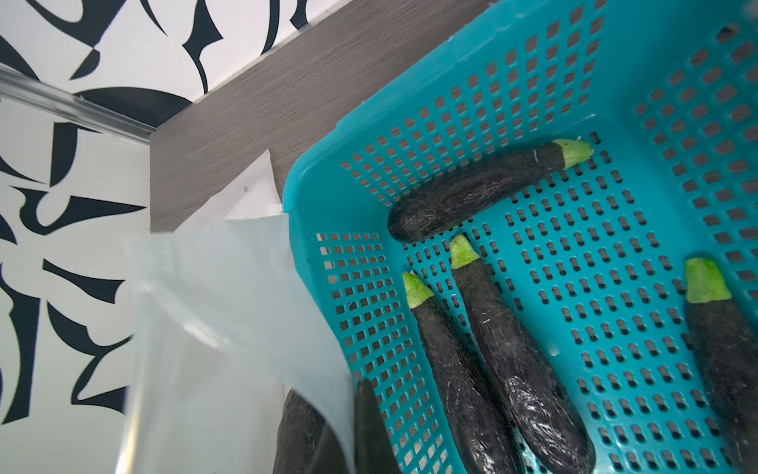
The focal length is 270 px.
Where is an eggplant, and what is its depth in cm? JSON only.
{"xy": [530, 389], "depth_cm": 17.0}
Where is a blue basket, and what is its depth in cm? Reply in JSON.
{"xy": [638, 76], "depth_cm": 16.3}
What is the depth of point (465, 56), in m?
0.144
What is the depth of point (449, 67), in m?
0.148
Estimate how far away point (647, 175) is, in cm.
18.0
